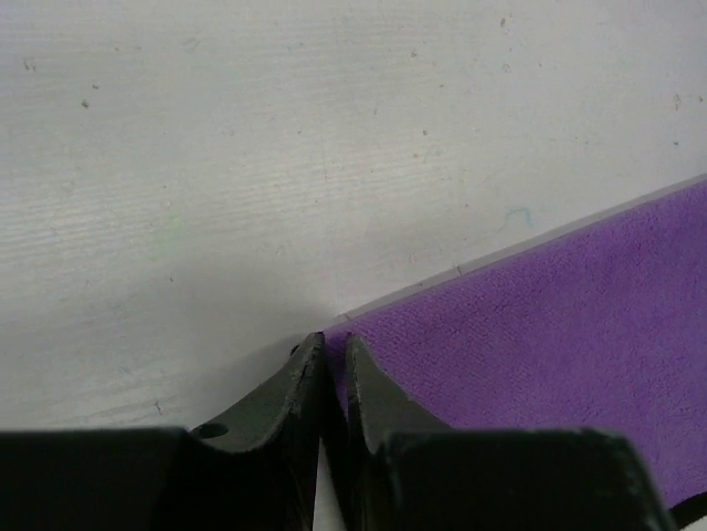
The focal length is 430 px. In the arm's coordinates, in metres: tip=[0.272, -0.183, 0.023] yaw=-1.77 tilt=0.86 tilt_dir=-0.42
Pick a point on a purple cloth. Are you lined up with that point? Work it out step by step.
Purple cloth: at (580, 331)
Where the gripper would land if lowered straight down: (331, 335)
Error right in the image ≈ 0.108 m
Error up in the image ≈ -0.002 m
Image right, in the arm's axes = (cos(yaw), sin(yaw)) = (cos(-1.77), sin(-1.77)) = (-0.198, -0.980)
Image up, in the arm's axes = (-sin(yaw), cos(yaw)) = (0.980, -0.198)
Move = error right × image right + error up × image up = 0.108 × (-0.198, -0.980) + (-0.002) × (0.980, -0.198) = (-0.023, -0.105) m
New position = tip + move = (0.272, -0.183) + (-0.023, -0.105) = (0.249, -0.288) m
Length of the move = √((-0.023)² + (-0.105)²) = 0.107 m
Lined up (within 0.02 m)? 0.107 ≥ 0.02, so no
